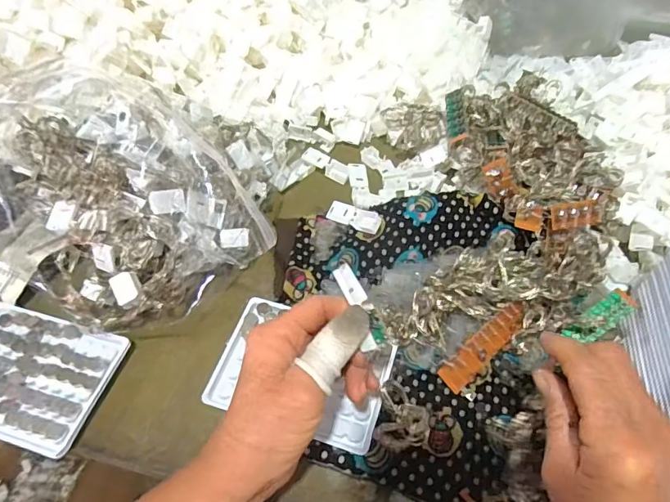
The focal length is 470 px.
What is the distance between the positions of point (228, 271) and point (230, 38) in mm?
292

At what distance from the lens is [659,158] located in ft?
1.425

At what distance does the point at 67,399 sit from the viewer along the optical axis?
0.357m

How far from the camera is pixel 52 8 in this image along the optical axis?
484 millimetres

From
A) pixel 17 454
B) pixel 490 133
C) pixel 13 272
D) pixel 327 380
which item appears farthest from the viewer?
pixel 17 454

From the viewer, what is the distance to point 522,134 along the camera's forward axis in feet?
1.427

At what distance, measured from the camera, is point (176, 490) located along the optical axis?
253 mm

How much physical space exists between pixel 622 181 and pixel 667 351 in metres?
0.181

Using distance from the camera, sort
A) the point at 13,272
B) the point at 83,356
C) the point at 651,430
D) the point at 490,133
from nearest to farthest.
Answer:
the point at 651,430 → the point at 83,356 → the point at 13,272 → the point at 490,133

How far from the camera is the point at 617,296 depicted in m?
0.372

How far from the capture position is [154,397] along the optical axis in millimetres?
368

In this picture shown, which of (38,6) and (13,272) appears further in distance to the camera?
(38,6)

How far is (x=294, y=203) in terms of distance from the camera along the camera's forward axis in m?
0.498

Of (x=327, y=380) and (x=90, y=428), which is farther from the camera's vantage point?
(x=90, y=428)

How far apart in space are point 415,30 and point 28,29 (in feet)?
1.387

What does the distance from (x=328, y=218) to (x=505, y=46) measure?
0.386m

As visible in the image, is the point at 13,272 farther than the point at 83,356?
Yes

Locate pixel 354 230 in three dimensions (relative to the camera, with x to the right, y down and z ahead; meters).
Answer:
(0.019, -0.019, 0.447)

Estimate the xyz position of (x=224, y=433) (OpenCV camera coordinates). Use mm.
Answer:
(-61, 101, 259)

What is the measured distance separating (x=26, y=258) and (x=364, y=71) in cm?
40.7

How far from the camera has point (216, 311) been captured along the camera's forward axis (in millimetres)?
412

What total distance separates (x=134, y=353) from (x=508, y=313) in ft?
1.018

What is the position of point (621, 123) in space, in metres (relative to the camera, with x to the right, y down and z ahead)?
(0.292, -0.130, 0.466)
